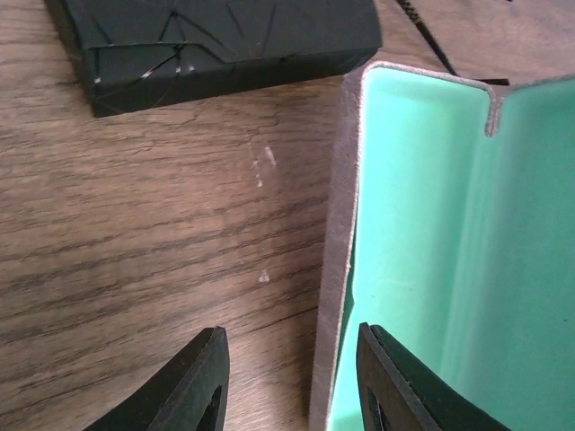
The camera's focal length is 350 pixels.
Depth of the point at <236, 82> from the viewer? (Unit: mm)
169 millimeters
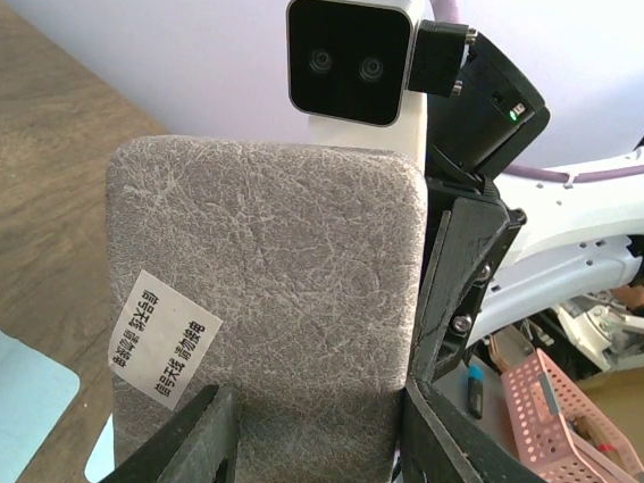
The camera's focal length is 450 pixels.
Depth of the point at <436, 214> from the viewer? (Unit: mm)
163 millimeters
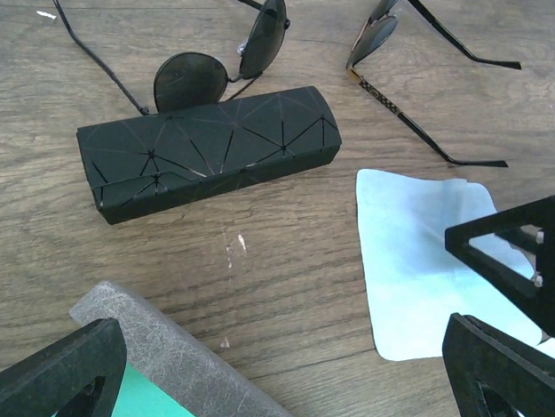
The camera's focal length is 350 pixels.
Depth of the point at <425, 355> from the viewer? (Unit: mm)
226 millimeters
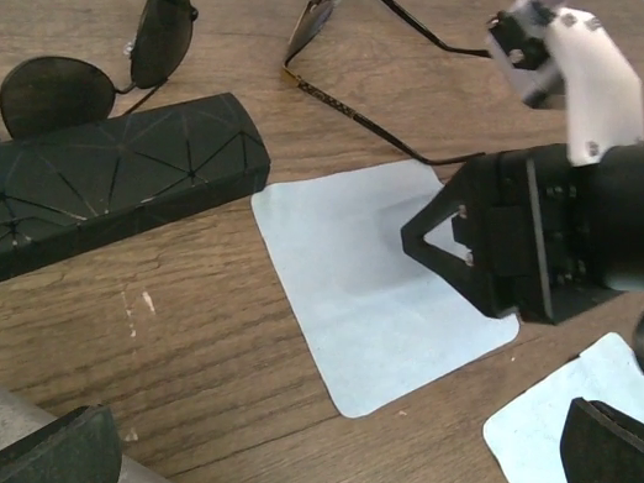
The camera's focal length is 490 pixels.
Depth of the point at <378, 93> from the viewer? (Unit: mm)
361 millimeters
